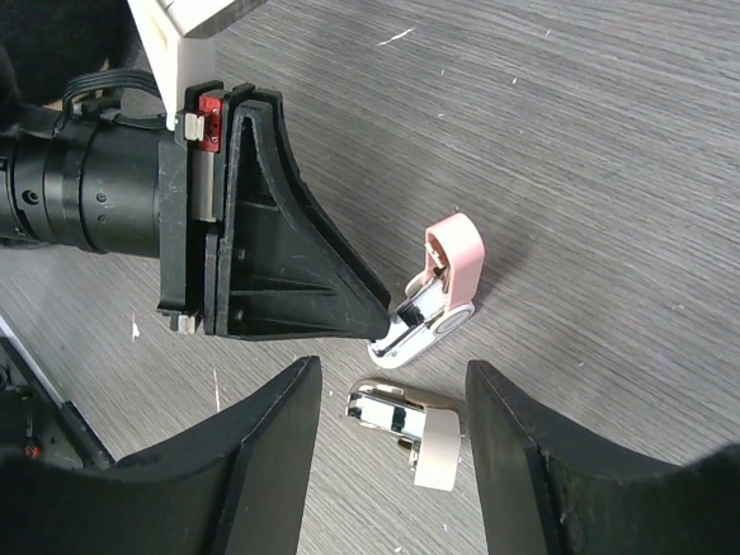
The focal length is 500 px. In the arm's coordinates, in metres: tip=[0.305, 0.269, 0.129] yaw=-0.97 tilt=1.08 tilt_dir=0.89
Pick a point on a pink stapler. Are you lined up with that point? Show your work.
Pink stapler: pixel (452, 254)
Where the gripper would land if lowered vertically: (504, 372)
Gap right in the picture: about 0.001 m
Gap up in the picture: about 0.045 m
Picture right, in the arm's axes = (cos(yaw), sin(yaw)) = (cos(-0.97), sin(-0.97)) = (0.565, -0.825)
Picture up, in the arm's axes = (-sin(yaw), cos(yaw)) = (0.825, 0.565)
Move = gap right * picture right + gap up * picture up = 0.001 * (0.565, -0.825) + 0.045 * (0.825, 0.565) = (0.038, 0.025) m
Goal = tip + move = (0.305, 0.269) + (0.038, 0.025) = (0.343, 0.294) m
Distance to move = sqrt(0.038^2 + 0.025^2) = 0.045 m
Lined up (within 0.02 m)? 0.045 >= 0.02, so no
